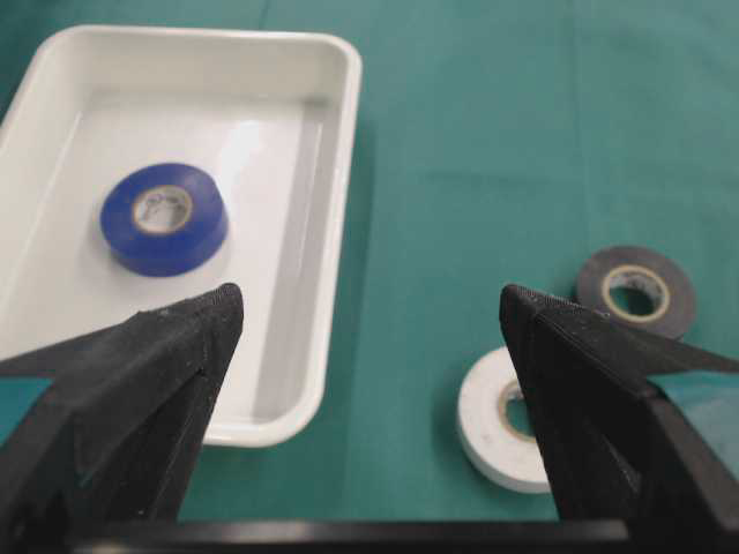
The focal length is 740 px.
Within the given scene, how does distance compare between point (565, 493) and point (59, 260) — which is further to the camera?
point (59, 260)

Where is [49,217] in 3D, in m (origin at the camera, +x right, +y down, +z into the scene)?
(-0.204, -0.035, 0.482)

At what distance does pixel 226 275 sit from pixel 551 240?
0.674 ft

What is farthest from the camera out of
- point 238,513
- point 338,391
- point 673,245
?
point 673,245

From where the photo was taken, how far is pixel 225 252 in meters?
0.465

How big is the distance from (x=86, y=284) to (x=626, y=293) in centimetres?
32.9

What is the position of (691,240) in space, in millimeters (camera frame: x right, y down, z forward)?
(210, -19, 464)

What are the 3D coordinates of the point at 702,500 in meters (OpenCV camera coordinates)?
(0.041, 0.027, 0.087)

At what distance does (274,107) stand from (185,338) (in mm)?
426

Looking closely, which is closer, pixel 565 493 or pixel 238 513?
pixel 565 493

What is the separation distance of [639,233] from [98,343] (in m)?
0.415

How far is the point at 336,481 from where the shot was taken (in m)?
0.387

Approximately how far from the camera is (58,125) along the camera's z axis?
516mm

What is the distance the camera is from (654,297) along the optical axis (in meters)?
0.430

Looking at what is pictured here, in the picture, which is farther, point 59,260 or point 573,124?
point 573,124

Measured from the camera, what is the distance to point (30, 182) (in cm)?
48.3

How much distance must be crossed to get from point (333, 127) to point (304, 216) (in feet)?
0.212

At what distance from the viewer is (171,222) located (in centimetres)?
46.5

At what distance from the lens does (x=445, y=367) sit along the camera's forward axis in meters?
0.420

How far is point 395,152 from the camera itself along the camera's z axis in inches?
19.98

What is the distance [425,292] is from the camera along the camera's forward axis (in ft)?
1.468

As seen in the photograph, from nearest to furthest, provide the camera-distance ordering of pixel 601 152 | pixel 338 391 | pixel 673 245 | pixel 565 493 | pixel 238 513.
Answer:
pixel 565 493 < pixel 238 513 < pixel 338 391 < pixel 673 245 < pixel 601 152

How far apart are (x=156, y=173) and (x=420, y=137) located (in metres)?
0.181
